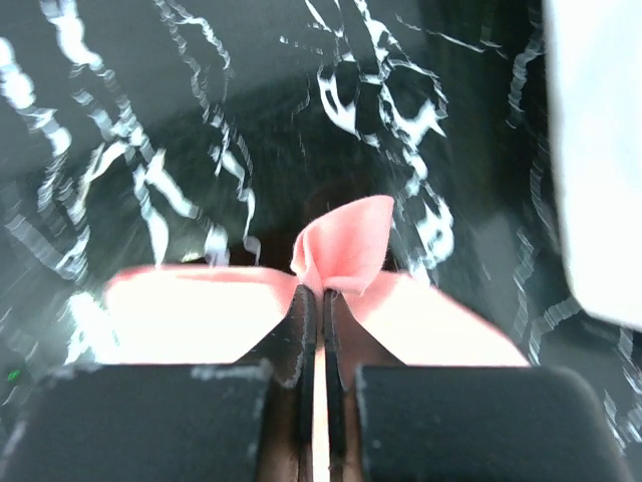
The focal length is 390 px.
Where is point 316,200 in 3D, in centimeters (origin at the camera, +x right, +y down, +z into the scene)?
(-0.4, -2.1, 18.4)

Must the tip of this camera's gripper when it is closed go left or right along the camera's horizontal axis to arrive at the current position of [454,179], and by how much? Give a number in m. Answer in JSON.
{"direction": "right", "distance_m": 0.062}

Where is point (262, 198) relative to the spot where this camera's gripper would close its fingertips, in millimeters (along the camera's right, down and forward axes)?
(-28, -41, 35)

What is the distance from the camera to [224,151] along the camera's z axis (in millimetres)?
178

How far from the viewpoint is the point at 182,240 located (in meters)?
0.19

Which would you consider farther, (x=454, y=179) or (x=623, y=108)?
(x=454, y=179)

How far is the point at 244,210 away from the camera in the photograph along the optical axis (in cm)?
18.5

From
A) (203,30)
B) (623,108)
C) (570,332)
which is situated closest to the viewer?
(623,108)

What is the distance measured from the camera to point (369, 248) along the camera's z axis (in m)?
0.17

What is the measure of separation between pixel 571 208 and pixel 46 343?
247 mm

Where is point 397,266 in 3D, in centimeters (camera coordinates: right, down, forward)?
(3.6, 1.0, 19.3)

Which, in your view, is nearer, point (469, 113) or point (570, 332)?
point (469, 113)

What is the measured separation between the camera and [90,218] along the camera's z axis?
18.6 cm

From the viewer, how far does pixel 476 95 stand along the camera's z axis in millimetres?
172

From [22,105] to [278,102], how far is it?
0.372ft

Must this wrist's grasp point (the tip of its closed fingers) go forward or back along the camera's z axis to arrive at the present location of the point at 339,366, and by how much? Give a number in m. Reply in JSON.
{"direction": "back", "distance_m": 0.072}

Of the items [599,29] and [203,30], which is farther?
[203,30]

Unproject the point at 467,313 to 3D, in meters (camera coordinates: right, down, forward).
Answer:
(0.073, 0.035, 0.200)

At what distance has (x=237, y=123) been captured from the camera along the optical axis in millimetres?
175

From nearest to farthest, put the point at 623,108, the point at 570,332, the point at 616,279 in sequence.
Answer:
the point at 623,108 → the point at 616,279 → the point at 570,332

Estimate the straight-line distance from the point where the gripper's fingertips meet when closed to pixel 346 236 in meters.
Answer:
0.03

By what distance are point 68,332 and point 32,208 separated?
0.215ft

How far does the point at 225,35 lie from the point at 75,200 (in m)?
0.10

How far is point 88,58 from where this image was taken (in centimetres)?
16.7

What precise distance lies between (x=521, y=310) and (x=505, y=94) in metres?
0.11

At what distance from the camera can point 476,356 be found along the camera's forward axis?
20.4 centimetres

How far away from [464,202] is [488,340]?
74 millimetres
